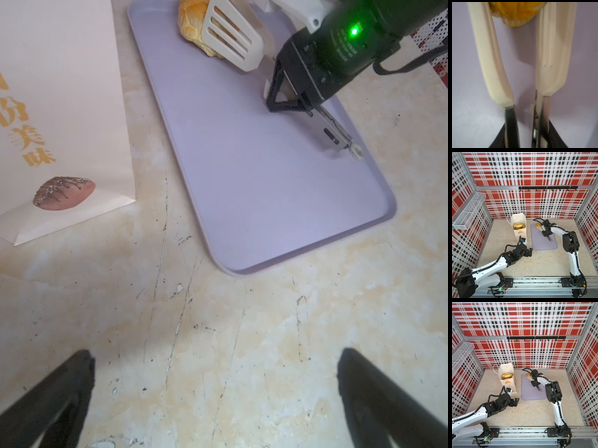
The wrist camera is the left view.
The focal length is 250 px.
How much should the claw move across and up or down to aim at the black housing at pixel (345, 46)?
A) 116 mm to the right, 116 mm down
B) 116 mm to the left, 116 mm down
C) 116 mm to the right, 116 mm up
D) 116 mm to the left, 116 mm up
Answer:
C) 116 mm to the right, 116 mm up
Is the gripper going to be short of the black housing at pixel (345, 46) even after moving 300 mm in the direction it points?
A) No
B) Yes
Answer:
A) No
